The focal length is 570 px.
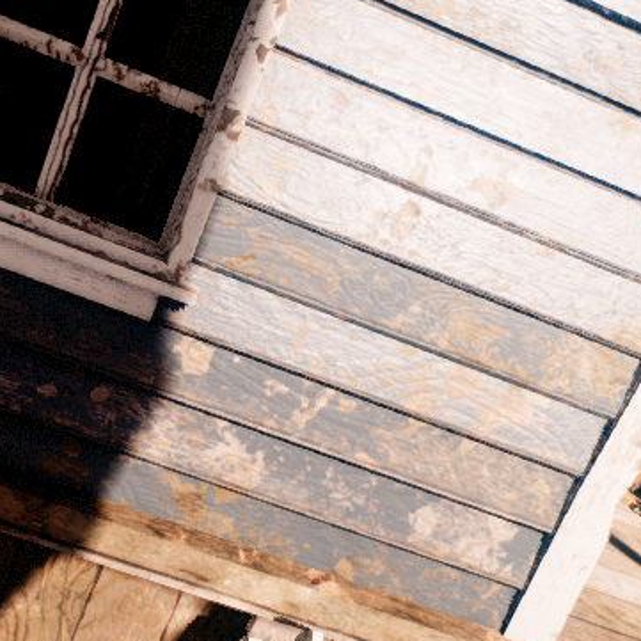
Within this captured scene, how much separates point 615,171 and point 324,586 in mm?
1530

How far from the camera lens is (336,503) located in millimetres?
1921

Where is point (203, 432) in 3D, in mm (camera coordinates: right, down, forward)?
(-374, 340, 1778)

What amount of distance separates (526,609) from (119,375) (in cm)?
154

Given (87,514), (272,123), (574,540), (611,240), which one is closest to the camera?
(272,123)

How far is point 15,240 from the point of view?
145cm

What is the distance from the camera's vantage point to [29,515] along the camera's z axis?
1631 mm

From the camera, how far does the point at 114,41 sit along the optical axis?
8.20 m

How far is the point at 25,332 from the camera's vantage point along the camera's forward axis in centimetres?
158

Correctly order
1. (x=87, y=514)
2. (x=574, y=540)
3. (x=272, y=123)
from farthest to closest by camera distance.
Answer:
(x=574, y=540), (x=87, y=514), (x=272, y=123)

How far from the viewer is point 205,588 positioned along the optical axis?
71.0 inches

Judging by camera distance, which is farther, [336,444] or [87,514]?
[336,444]

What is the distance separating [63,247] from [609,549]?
10.9 ft

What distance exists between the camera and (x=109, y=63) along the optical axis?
147 centimetres

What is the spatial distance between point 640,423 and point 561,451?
25 centimetres

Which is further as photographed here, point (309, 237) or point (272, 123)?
point (309, 237)

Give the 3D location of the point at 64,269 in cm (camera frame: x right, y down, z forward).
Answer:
(-72, -15, 150)

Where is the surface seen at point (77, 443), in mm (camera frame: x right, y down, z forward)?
(-760, 377, 1714)

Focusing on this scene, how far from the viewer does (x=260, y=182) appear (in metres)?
1.59

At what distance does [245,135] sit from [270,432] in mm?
902

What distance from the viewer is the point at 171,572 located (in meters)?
1.77

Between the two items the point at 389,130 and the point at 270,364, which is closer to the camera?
the point at 389,130

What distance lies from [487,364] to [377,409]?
0.36 m
